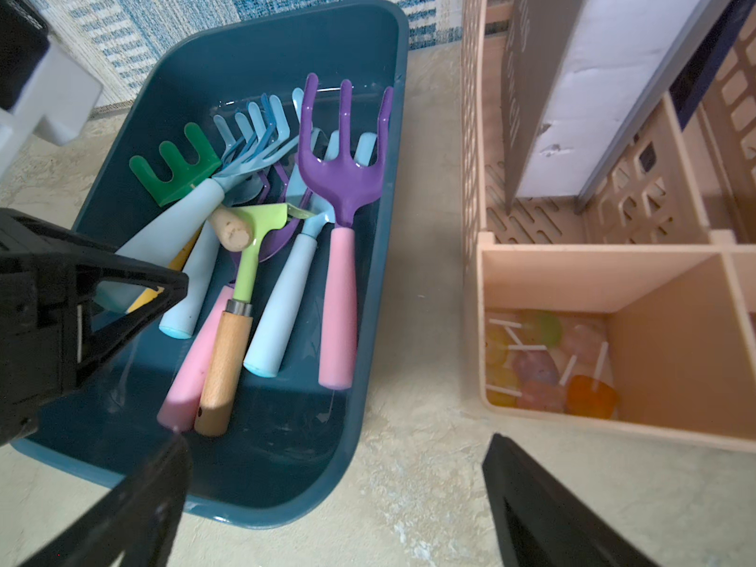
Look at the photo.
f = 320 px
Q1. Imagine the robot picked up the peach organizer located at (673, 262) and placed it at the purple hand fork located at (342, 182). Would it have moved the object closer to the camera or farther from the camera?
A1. farther

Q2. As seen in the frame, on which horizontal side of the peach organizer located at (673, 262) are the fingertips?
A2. left

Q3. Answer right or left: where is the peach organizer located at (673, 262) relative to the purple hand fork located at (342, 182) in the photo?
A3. right

